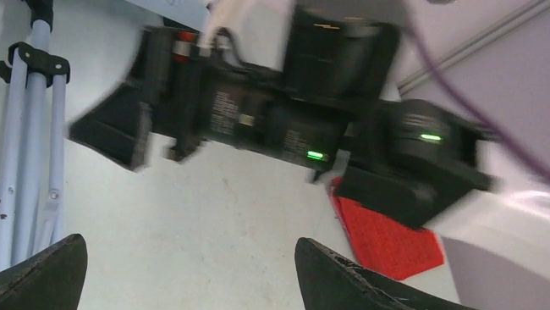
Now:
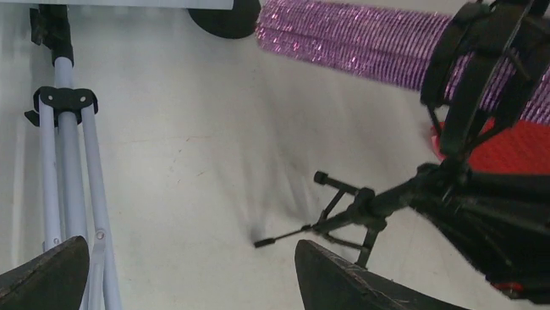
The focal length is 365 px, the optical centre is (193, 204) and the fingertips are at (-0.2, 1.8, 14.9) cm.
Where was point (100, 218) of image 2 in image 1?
[56, 178]
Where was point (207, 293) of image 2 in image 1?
[132, 272]
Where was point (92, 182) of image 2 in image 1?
[53, 144]
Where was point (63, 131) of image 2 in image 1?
[31, 90]
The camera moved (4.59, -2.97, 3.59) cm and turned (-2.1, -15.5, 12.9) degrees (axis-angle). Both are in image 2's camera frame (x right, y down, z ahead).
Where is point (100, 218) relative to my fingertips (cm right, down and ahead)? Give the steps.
Same point in image 1: (56, 178)
Lens distortion: small
With the camera's turn undone = (56, 178) rotated by (2.1, 15.5, -12.9) degrees = (156, 185)
Parallax in x = 156 - 100 = 56 px
Pixels from centre = 156 - 193 = -37 px
Depth = (focal length * move right - pixels from centre * move ahead) / parallax = (365 * 4.59 - (-37) * 3.59) / 56 = (1675.35 - (-132.83)) / 56 = 1808.18 / 56 = 32.3 cm
Right of the camera = (x - centre x) * depth / focal length = (100 - 193) * 32.3 / 365 = -8.2 cm
Down from the camera = (y - centre y) * depth / focal length = (218 - 204) * 32.3 / 365 = 1.2 cm
From the fingertips = (right, down, depth) - fingertips = (-8.2, 1.2, 32.3) - (-0.2, 1.8, 14.9) = (-8.0, -0.6, 17.4) cm
Between the fingers? no
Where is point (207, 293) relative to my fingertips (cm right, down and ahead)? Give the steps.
Same point in image 1: (132, 272)
Lens distortion: small
With the camera's turn undone = (132, 272) rotated by (2.1, 15.5, -12.9) degrees = (246, 259)
Parallax in x = 246 - 207 = 39 px
Pixels from centre = 246 - 193 = 53 px
Depth = (focal length * move right - pixels from centre * move ahead) / parallax = (365 * 4.59 - 53 * 3.59) / 39 = (1675.35 - 190.27) / 39 = 1485.08 / 39 = 38.1 cm
Right of the camera = (x - centre x) * depth / focal length = (207 - 193) * 38.1 / 365 = 1.5 cm
Down from the camera = (y - centre y) * depth / focal length = (293 - 204) * 38.1 / 365 = 9.3 cm
From the fingertips = (right, down, depth) - fingertips = (1.5, 9.3, 38.1) - (-0.2, 1.8, 14.9) = (1.7, 7.5, 23.2) cm
Between the fingers? no
